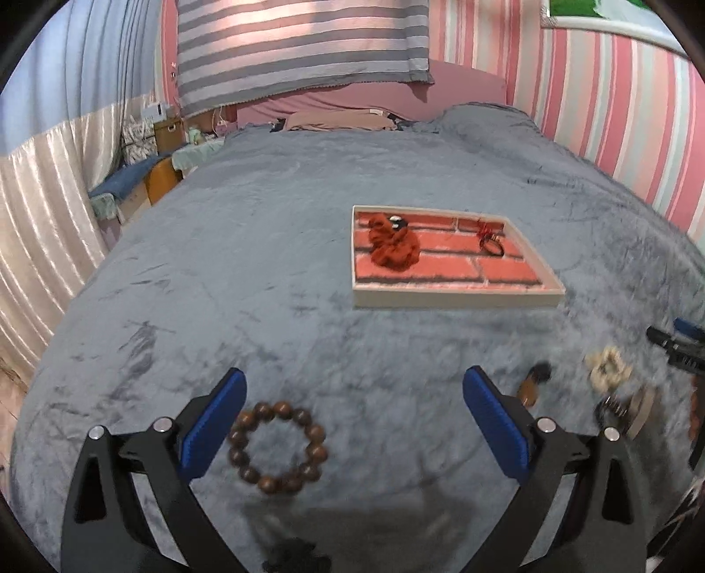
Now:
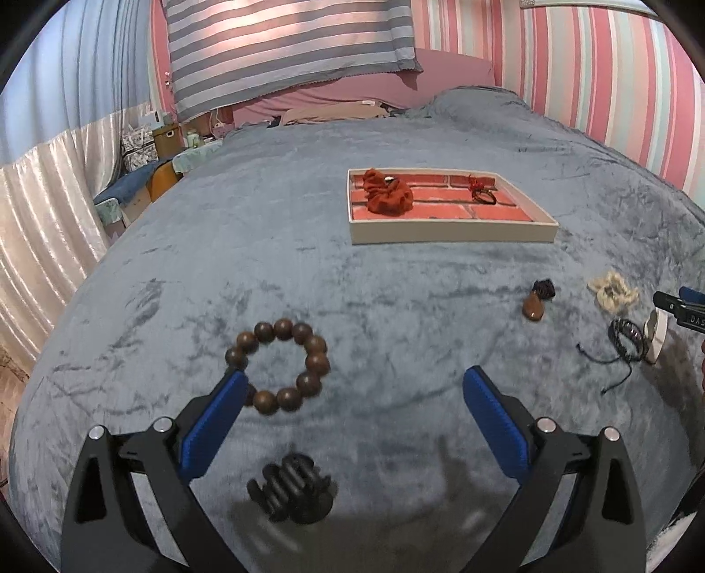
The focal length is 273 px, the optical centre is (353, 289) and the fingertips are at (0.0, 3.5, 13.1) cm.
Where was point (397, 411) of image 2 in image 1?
[389, 497]
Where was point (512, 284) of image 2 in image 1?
[511, 364]
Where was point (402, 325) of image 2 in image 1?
[399, 412]
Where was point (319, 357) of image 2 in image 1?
[318, 448]
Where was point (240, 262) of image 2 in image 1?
[236, 317]
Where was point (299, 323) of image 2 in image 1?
[299, 408]
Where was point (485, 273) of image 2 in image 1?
[486, 352]
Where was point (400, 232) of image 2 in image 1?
[405, 300]
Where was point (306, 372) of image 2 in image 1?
[306, 463]
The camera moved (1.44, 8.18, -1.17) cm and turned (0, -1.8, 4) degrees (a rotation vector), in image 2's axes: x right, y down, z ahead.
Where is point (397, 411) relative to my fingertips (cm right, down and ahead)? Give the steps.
In image 1: (389, 497)
Lens distortion: too large to triangulate
Depth ≈ 19.0 cm
Right of the camera ≈ 3.4 cm
Down from the camera ≈ 9.3 cm
From the fingertips = (right, down, depth) - fingertips = (3.4, 9.3, 19.0) - (0.0, 3.5, 13.1) = (3.4, 5.8, 5.9) cm
Between the fingers? no
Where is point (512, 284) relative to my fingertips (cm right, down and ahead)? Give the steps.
In image 1: (511, 364)
Lens distortion: too large to triangulate
Depth ≈ 28.2 cm
Right of the camera ≈ 18.8 cm
Down from the camera ≈ -0.6 cm
From the fingertips = (right, down, depth) - fingertips = (18.8, -0.6, 28.2) - (0.0, 3.5, 13.1) = (18.8, -4.1, 15.1) cm
Between the fingers? no
